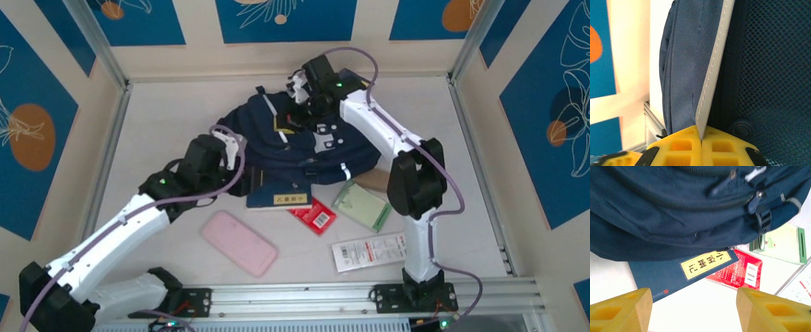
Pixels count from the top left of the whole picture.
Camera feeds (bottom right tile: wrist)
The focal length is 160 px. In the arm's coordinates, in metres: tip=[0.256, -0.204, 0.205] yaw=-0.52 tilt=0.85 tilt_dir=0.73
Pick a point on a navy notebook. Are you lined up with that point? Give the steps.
Navy notebook: pixel (683, 271)
Spot straight below the gripper: (658, 294)
Gap right in the image ≈ 0.040 m
Gap up in the image ≈ 0.037 m
Image right, in the arm's axes = (cos(yaw), sin(yaw)) = (cos(-0.52), sin(-0.52)) = (0.868, -0.497)
Image up, in the arm's axes = (-sin(yaw), cos(yaw)) = (0.497, 0.868)
Move = gap right × image right + gap up × image up = 0.040 × (0.868, -0.497) + 0.037 × (0.497, 0.868) = (0.053, 0.012) m
Target = tip + move = (0.256, -0.204) + (0.053, 0.012) = (0.309, -0.192) m
Length of the move = √(0.053² + 0.012²) = 0.054 m
Lined up (within 0.02 m)? 0.054 ≥ 0.02, so no
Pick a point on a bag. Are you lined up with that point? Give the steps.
Bag: pixel (664, 193)
Spot straight below the gripper: (658, 294)
Gap right in the image ≈ -0.019 m (measured in the arm's xy plane; from this camera angle, the point appears right of the landing spot)
Gap up in the image ≈ 0.082 m
Image right, in the arm's axes = (cos(yaw), sin(yaw)) = (cos(-0.52), sin(-0.52)) = (0.868, -0.497)
Image up, in the arm's axes = (-sin(yaw), cos(yaw)) = (0.497, 0.868)
Move = gap right × image right + gap up × image up = -0.019 × (0.868, -0.497) + 0.082 × (0.497, 0.868) = (0.024, 0.081) m
Target = tip + move = (0.256, -0.204) + (0.024, 0.081) = (0.280, -0.123) m
Length of the move = √(0.024² + 0.081²) = 0.084 m
Lined up (within 0.02 m)? 0.084 ≥ 0.02, so no
